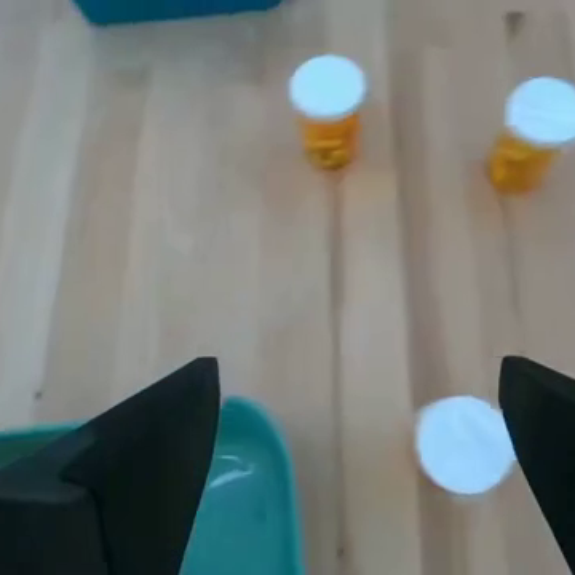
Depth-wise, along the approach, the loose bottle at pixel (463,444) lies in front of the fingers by 10.5 centimeters.
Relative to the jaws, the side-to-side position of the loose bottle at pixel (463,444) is 5.8 centimeters right.
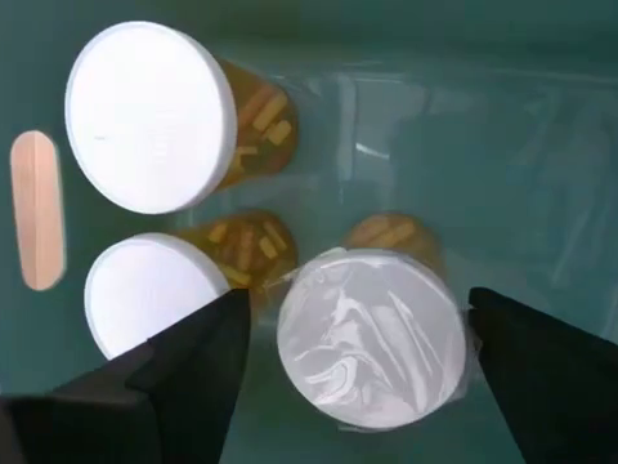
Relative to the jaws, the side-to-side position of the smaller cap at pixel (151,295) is 5.3 centimeters left.
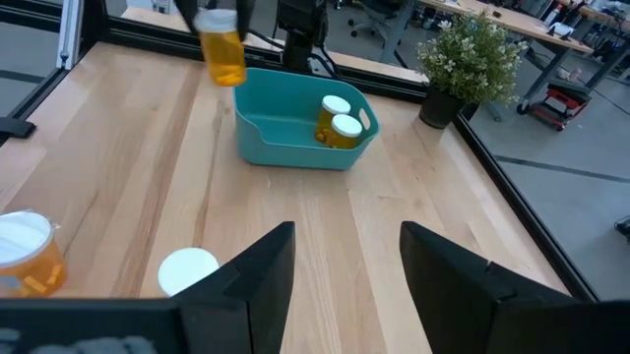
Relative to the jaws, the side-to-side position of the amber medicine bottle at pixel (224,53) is 10.4 centimeters left.
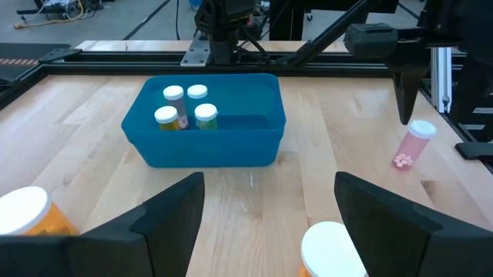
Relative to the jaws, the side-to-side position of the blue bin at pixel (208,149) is 5.7 centimeters left.
